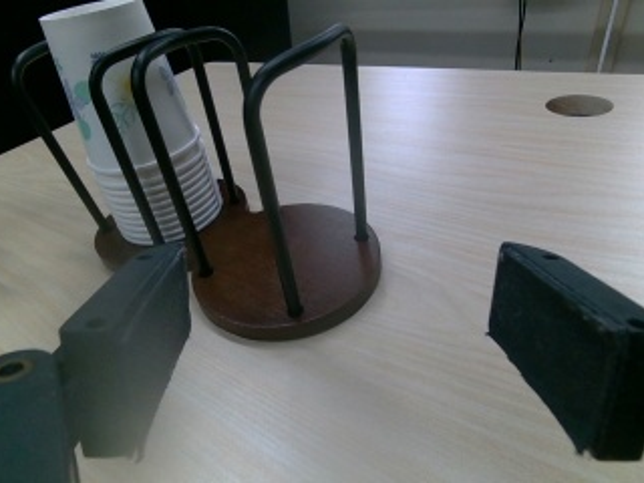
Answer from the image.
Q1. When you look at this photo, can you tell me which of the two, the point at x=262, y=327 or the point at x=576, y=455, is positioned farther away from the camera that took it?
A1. The point at x=262, y=327.

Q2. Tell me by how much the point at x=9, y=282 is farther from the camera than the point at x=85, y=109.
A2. 57 mm.

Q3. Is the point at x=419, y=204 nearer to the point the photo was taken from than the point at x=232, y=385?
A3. Nope.

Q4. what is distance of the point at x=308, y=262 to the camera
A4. 240 mm.

